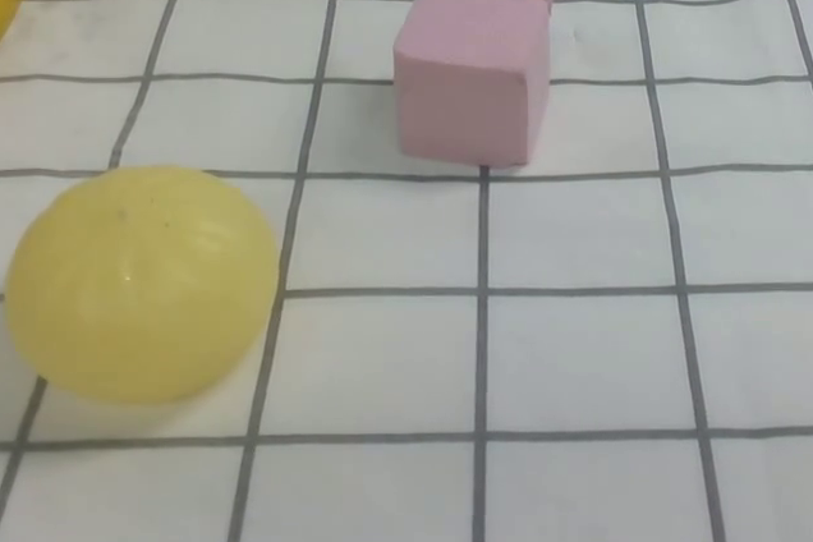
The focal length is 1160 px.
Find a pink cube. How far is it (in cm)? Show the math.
Location: (472, 42)
Opposite edges: (393, 67), (548, 80)
Span in pixels = sqrt((548 - 393)**2 + (80 - 67)**2) = 156 px
Real span ~ 4.1 cm
Distance = focal length * real span / span in pixels = 1160 * 4.1 / 156 = 30.5 cm
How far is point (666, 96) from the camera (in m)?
0.332
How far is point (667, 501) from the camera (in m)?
0.238
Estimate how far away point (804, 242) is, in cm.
29.1
